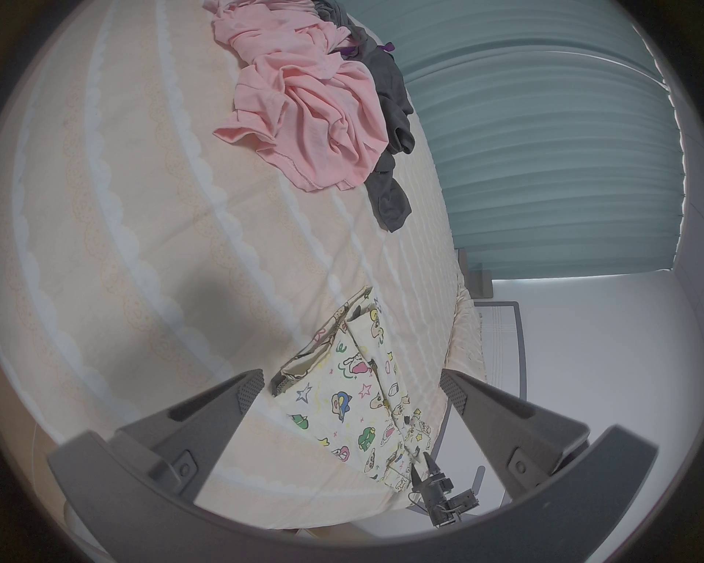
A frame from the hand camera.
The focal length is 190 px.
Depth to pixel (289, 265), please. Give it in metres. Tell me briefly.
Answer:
Relative to the camera, pixel (289, 265) sits at a depth of 0.187 metres.
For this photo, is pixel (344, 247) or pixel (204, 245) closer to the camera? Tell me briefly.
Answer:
In the depth comparison of pixel (344, 247) and pixel (204, 245), the closer one is pixel (204, 245).
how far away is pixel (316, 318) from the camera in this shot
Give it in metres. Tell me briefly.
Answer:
In this image, the depth of pixel (316, 318) is roughly 0.211 metres.
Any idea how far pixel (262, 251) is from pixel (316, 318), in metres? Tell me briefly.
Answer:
The distance separating pixel (262, 251) and pixel (316, 318) is roughly 0.094 metres.
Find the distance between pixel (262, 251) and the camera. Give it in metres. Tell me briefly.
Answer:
Seen from the camera, pixel (262, 251) lies at a depth of 0.164 metres.
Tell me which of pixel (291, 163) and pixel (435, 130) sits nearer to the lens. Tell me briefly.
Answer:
Of pixel (291, 163) and pixel (435, 130), the lower depth value goes to pixel (291, 163).
